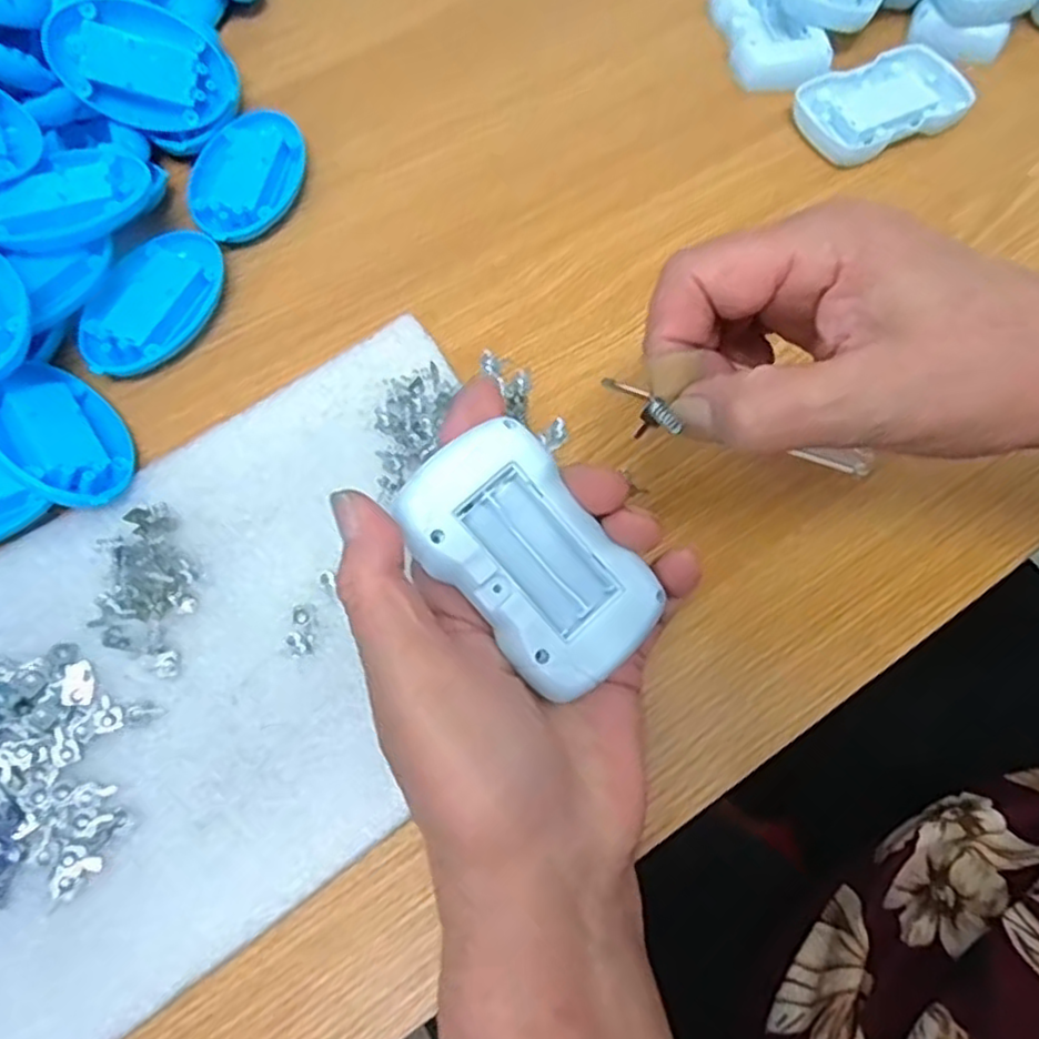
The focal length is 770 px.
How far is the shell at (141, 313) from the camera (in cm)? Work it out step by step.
Edges: (88, 369), (215, 242)
Physical size ≈ 8.6 cm
Size in the image = sqrt((215 - 88)^2 + (369 - 242)^2) = 180 px
Depth = focal length * physical size / size in the image = 770 * 8.6 / 180 = 36.8 cm
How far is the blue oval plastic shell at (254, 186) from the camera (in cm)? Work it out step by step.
Edges: (247, 112), (247, 242)
Physical size ≈ 6.9 cm
Size in the image = 242 - 112 = 130 px
Depth = focal length * physical size / size in the image = 770 * 6.9 / 130 = 40.9 cm
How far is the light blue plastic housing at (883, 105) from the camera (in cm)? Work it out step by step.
Edges: (801, 135), (960, 72)
Physical size ≈ 9.4 cm
Size in the image = sqrt((960 - 801)^2 + (135 - 72)^2) = 171 px
Depth = focal length * physical size / size in the image = 770 * 9.4 / 171 = 42.3 cm
